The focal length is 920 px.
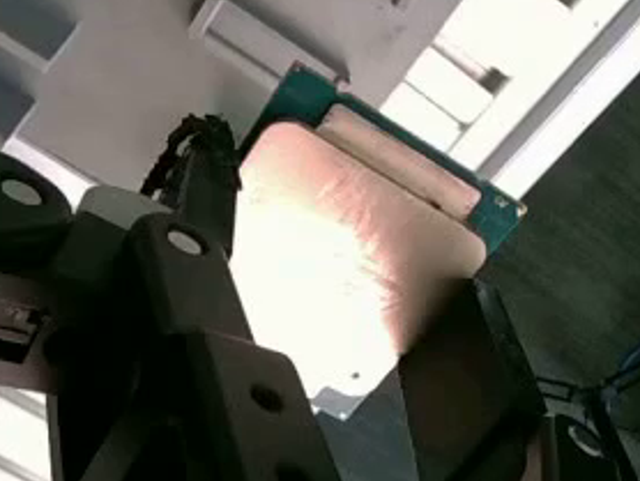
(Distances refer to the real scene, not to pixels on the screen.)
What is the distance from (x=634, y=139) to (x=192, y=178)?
1219 millimetres

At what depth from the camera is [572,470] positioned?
11.1 cm

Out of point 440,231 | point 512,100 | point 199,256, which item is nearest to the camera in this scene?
point 199,256

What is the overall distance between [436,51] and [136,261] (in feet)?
0.833

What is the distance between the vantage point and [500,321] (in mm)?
148

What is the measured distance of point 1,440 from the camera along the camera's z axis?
0.422 metres

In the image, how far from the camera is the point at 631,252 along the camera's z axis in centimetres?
134.7

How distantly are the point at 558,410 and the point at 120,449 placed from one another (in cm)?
6.3

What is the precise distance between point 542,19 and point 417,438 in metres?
0.230

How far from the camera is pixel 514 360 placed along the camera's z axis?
13.9 centimetres

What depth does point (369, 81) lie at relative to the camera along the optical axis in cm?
33.8

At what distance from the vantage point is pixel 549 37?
0.340 meters

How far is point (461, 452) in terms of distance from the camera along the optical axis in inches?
5.25

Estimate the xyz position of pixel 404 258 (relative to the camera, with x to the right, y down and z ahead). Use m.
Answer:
(0.014, 0.003, 0.151)

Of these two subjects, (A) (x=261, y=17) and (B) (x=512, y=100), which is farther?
(B) (x=512, y=100)

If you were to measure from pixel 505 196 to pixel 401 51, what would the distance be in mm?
193

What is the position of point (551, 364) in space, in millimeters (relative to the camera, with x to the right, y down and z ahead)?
(363, 198, 1445)

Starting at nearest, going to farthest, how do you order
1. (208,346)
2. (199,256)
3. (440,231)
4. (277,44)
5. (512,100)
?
(208,346) → (199,256) → (440,231) → (277,44) → (512,100)

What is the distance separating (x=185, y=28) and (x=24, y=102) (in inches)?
2.57

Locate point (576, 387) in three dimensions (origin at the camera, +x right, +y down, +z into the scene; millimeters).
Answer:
(375, 217, 1341)

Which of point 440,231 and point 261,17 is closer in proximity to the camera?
point 440,231

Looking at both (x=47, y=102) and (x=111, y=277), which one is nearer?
(x=111, y=277)

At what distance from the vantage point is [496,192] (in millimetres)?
149
